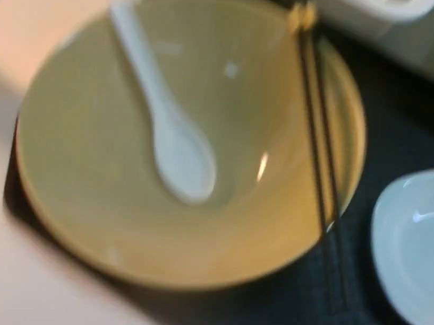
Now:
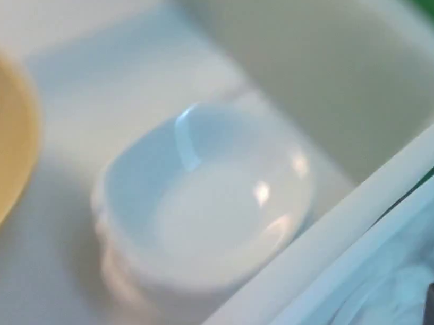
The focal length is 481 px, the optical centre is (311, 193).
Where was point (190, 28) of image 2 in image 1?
out of view
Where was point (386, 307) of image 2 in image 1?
out of view
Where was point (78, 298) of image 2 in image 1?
out of view
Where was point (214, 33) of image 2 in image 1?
out of view
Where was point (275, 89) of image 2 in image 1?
out of view
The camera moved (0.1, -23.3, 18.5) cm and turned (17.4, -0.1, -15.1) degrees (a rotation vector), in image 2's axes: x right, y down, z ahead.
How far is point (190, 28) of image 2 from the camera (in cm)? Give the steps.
Match in image 1: out of view, so can't triangulate
Estimated depth ≈ 49.6 cm
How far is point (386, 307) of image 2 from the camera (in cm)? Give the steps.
Match in image 1: out of view, so can't triangulate
Estimated depth ≈ 32.7 cm
